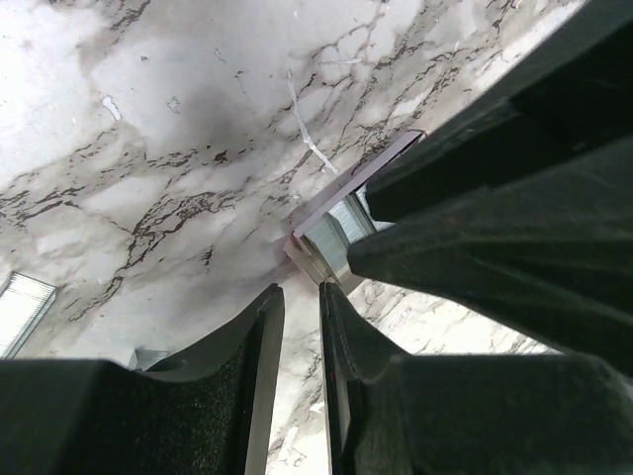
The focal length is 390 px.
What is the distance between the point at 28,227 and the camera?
0.362 feet

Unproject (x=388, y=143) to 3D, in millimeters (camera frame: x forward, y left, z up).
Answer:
(162, -29, 41)

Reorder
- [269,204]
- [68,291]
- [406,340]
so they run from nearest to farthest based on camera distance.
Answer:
[68,291] → [269,204] → [406,340]

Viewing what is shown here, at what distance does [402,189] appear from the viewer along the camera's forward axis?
10.2 centimetres

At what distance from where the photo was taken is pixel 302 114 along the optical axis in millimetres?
139

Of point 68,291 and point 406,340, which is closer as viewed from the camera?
point 68,291

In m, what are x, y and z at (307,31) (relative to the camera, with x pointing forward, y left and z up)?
(0.129, 0.004, 0.070)

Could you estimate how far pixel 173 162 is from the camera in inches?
4.86

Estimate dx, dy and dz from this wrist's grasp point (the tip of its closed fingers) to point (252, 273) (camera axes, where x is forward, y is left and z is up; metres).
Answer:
(0.004, 0.019, 0.006)

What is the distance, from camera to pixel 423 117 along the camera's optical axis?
6.56 inches

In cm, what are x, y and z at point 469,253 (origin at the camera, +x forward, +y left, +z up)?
(8.2, -3.1, -0.2)

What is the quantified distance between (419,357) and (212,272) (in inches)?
4.76

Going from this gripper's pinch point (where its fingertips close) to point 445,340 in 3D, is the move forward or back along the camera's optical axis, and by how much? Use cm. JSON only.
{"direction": "forward", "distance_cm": 9.3}

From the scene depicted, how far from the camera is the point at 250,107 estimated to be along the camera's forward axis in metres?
0.13

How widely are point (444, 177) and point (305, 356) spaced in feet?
0.40

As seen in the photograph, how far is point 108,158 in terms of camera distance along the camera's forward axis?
11.4 cm

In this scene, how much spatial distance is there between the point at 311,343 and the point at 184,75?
125mm

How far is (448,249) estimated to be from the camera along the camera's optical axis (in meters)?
0.08

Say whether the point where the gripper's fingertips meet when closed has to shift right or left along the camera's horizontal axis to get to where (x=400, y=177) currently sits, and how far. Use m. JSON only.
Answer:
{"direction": "right", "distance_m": 0.027}

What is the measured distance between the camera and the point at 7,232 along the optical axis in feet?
0.36

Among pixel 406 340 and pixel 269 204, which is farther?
pixel 406 340

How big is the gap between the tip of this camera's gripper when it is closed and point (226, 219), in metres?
0.04

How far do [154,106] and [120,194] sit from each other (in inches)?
1.14

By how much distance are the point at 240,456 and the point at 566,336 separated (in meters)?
0.07

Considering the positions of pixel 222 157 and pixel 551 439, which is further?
pixel 222 157

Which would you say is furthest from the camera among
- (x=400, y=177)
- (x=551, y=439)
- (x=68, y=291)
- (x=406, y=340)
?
(x=406, y=340)

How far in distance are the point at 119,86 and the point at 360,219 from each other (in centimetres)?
10.3
